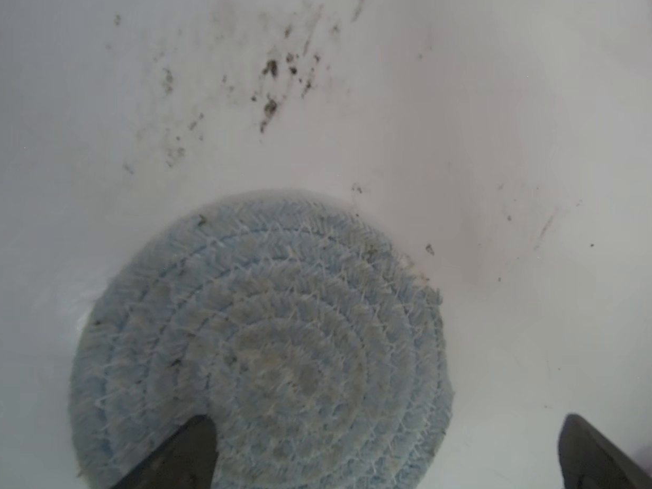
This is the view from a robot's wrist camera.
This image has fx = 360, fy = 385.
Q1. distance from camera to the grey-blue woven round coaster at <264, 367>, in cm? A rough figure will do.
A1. 11 centimetres

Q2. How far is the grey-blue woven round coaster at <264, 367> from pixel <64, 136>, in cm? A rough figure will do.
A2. 8 centimetres

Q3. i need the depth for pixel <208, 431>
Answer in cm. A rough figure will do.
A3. 10 centimetres

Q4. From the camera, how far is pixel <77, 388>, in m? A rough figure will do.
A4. 0.11 metres

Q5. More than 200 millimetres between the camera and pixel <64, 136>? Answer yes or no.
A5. no

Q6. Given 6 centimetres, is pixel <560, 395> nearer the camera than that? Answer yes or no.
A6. no

